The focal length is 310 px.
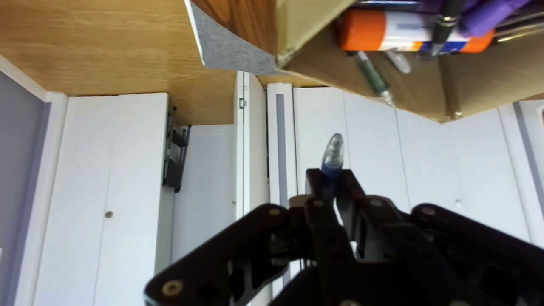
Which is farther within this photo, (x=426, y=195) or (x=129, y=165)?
(x=129, y=165)

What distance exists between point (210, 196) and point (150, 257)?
2.304 feet

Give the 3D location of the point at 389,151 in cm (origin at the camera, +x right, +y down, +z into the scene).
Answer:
(85.0, -2.4, 228.4)

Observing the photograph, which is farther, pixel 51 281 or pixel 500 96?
pixel 51 281

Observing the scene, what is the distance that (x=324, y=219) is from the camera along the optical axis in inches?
4.44

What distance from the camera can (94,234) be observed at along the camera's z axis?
2.200 metres

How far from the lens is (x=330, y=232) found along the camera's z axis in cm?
9.9

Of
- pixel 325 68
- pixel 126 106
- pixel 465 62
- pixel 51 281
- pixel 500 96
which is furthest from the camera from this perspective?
pixel 126 106

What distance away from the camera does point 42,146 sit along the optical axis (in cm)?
235.3

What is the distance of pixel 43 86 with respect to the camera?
7.671 feet

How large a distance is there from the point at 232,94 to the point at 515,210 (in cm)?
221.4

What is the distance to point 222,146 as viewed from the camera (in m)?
2.833

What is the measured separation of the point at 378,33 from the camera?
20.8 centimetres

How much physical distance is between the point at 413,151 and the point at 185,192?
186.2 cm

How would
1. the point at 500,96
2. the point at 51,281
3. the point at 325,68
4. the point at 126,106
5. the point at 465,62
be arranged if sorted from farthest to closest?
the point at 126,106 → the point at 51,281 → the point at 465,62 → the point at 500,96 → the point at 325,68

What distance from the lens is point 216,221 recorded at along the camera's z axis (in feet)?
8.490

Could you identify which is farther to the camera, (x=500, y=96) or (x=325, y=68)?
(x=500, y=96)

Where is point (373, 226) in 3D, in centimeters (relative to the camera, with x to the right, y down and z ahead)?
(3.6, 2.6, 11.2)

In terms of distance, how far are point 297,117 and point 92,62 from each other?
144.8cm

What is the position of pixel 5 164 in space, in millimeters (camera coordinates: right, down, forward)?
(-1754, 62, 2038)

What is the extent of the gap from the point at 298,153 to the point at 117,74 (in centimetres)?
141.3

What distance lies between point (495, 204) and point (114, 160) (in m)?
2.752

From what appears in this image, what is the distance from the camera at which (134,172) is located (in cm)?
234.5
